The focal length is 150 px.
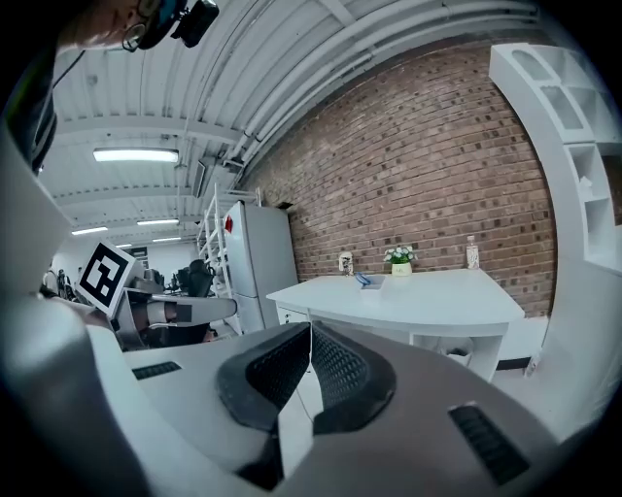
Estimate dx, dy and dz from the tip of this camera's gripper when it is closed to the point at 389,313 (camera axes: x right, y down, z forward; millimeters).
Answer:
(268, 160, 336)

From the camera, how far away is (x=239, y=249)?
121.5cm

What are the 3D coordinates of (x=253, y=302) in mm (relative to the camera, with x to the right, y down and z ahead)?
(-503, 448, 1172)

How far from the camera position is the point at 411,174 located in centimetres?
77.2

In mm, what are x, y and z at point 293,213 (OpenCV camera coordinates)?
(-194, -401, 1553)

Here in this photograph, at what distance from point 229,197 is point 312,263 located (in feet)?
4.43

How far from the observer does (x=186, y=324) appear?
0.398 ft

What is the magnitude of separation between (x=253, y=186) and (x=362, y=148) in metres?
1.79

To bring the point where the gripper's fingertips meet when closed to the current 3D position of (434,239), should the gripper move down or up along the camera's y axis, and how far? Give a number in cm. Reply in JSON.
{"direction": "up", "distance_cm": 11.9}

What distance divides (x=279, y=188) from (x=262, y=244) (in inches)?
31.91

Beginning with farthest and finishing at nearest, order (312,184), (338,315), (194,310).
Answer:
(312,184), (338,315), (194,310)

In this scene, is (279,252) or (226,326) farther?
(226,326)

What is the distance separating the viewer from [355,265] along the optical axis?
3.716 ft

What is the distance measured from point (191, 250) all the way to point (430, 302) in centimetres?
572.8

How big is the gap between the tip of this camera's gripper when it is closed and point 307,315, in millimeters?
703

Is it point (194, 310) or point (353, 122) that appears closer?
point (194, 310)

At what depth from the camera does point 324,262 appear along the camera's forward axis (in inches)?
52.89

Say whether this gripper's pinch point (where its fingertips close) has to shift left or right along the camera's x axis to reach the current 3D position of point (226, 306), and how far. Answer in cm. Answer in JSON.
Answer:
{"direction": "left", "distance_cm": 9.9}

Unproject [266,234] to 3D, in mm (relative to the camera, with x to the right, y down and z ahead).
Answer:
(-416, -145, 1316)

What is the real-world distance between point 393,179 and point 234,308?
1091mm

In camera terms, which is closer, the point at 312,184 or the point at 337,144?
the point at 337,144

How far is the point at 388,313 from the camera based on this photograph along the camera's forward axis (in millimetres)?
446

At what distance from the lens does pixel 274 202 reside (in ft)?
5.84

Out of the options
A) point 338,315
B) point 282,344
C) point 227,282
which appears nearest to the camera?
point 282,344

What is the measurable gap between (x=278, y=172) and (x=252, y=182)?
0.76 meters

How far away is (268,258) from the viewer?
130.2 cm

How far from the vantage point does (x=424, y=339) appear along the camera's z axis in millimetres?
361
